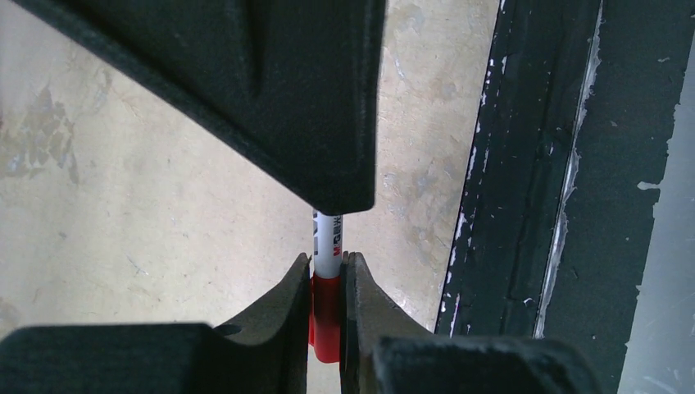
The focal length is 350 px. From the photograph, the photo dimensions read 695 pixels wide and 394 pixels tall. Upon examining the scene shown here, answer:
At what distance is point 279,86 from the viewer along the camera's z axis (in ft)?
0.21

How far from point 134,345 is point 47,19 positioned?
0.05 m

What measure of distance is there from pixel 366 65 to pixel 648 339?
24.8cm

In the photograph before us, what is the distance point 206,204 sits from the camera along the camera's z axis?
1.004 feet

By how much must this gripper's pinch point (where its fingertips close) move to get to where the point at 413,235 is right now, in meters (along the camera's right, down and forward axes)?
(0.052, 0.002, 0.108)

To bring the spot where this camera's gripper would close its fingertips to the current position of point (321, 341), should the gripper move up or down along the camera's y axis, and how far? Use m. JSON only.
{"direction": "down", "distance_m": 0.027}

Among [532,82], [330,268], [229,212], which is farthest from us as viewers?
[229,212]

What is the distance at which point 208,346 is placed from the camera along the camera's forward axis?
0.04 meters

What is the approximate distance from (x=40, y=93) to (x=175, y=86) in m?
0.45

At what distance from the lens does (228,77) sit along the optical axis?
2.43 inches

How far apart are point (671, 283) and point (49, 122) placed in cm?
54.8

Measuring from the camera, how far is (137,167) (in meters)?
0.33

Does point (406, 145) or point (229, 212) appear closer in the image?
point (406, 145)

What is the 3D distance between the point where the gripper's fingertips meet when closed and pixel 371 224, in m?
0.12

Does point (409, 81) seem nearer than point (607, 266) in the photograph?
No

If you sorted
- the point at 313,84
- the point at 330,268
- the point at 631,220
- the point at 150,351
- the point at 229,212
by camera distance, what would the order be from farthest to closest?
1. the point at 229,212
2. the point at 631,220
3. the point at 330,268
4. the point at 313,84
5. the point at 150,351

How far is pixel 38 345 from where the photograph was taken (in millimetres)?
33

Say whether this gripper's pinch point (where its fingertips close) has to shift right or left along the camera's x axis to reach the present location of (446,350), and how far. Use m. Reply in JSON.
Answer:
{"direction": "right", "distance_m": 0.017}

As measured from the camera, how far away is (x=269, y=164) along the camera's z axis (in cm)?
7.2

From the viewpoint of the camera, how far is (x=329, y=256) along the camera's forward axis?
0.393 feet

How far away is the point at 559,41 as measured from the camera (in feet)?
0.76

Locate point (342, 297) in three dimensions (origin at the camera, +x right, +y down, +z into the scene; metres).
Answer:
(-0.004, 0.034, 0.124)

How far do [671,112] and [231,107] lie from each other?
0.858ft

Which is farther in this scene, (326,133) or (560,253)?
(560,253)

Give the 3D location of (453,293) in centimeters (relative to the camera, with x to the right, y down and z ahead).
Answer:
(7.0, 6.5, 24.4)

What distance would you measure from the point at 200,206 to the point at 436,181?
202mm

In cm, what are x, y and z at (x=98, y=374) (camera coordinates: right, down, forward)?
(-2.3, 1.6, 3.1)
